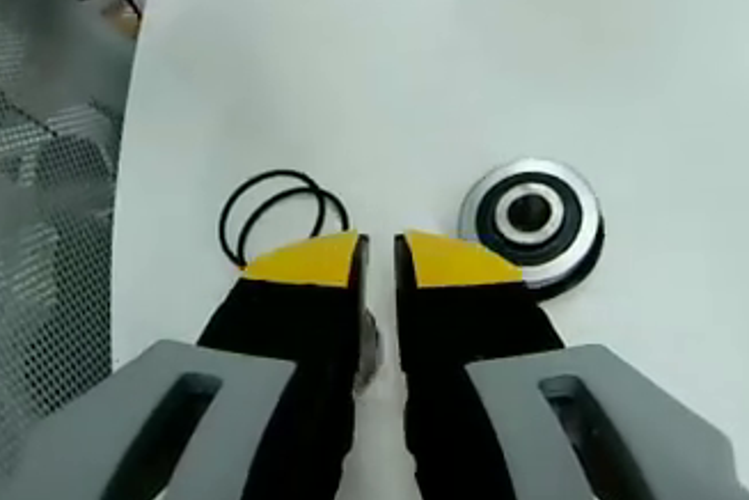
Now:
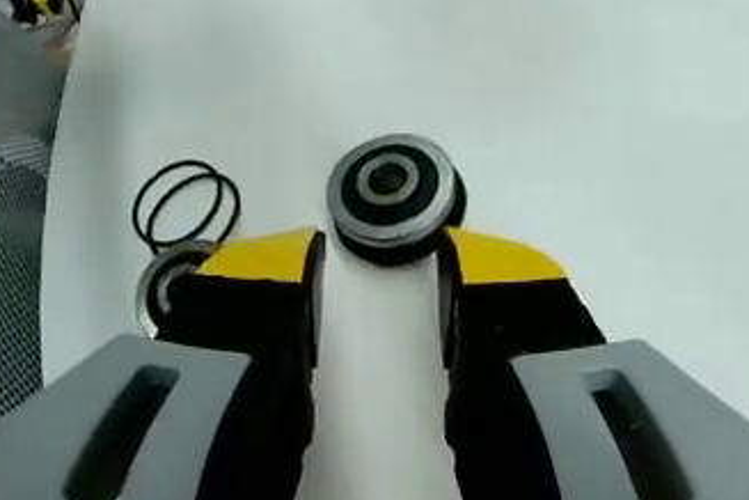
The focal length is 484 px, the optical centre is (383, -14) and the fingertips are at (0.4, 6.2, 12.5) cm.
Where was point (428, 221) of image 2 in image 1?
[571, 262]
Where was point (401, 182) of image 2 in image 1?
[545, 217]
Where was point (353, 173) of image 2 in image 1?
[490, 201]
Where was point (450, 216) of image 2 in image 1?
[592, 254]
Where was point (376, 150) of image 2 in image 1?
[514, 177]
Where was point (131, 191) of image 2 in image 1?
[216, 202]
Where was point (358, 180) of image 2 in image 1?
[496, 211]
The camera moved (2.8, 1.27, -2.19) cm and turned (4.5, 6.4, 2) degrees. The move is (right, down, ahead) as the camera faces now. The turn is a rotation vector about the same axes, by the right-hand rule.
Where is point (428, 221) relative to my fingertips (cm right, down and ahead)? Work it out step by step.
Same point in image 1: (571, 262)
Lens distortion: too large to triangulate
Estimated depth ≈ 12.8 cm
Right of the camera ≈ 1.3 cm
Down from the camera ≈ 6.8 cm
From the fingertips = (right, down, depth) − fingertips = (1.3, 6.8, 12.8) − (0.4, 6.2, 12.5) = (0.9, 0.6, 0.3) cm
Is that point where the fingertips would close? yes
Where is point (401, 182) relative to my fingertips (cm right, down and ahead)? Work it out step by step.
Same point in image 1: (545, 217)
Lens distortion: too large to triangulate
Estimated depth ≈ 14.1 cm
Right of the camera ≈ 0.6 cm
Down from the camera ≈ 6.0 cm
From the fingertips = (right, down, depth) − fingertips = (0.6, 6.0, 14.1) − (0.4, 6.2, 12.5) = (0.2, -0.2, 1.6) cm
Is that point where the fingertips would close? no
